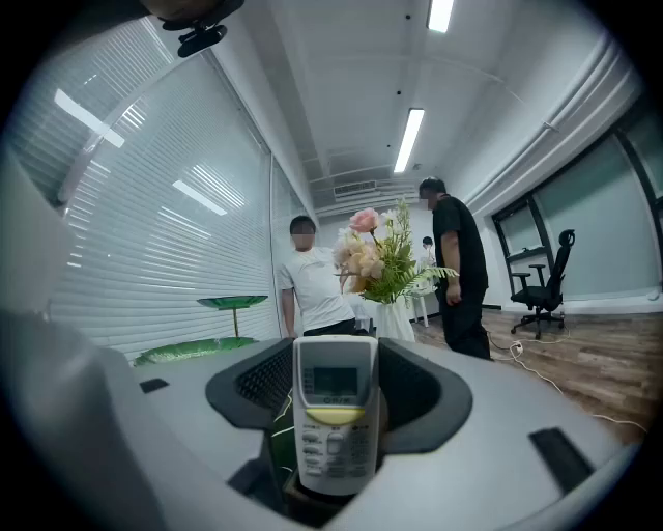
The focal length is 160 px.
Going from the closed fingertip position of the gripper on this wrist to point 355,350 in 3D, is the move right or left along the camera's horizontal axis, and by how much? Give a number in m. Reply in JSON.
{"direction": "right", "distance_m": 0.021}

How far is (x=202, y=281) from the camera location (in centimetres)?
50.4

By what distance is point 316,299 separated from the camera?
1.09 metres

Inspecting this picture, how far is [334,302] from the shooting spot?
111.0 centimetres

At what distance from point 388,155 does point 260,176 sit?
2.73m

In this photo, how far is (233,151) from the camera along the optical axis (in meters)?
0.75

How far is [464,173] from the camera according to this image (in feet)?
7.31

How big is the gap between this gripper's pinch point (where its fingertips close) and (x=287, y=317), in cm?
108.7

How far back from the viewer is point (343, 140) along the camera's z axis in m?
2.26

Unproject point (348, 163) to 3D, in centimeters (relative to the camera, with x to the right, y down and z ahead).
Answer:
(27.2, -200.5, 280.7)

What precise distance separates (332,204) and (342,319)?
9.534 feet

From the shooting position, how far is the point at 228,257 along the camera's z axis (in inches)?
26.58

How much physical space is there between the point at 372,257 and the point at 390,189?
3.59 m

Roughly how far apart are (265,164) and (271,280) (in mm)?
1020

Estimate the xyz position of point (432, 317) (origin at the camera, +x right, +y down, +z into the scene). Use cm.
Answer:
(220.1, 121.9, 310.5)

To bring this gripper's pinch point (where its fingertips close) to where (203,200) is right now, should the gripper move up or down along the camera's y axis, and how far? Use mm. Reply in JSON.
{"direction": "up", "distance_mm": 329}

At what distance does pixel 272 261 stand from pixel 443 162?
393.1cm

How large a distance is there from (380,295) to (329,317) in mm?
897

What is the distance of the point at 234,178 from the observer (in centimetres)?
76.3

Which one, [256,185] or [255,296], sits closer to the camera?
[255,296]

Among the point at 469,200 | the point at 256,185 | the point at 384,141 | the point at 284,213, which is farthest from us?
the point at 384,141

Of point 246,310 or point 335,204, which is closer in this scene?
point 246,310

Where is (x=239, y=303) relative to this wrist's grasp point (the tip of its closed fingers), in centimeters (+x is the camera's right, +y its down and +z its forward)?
(-20.2, 3.4, 20.2)

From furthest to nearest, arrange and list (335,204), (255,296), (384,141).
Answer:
(335,204) → (384,141) → (255,296)

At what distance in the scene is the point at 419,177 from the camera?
10.525 feet

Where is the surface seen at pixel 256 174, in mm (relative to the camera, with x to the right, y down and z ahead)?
(-595, -675, 1020)
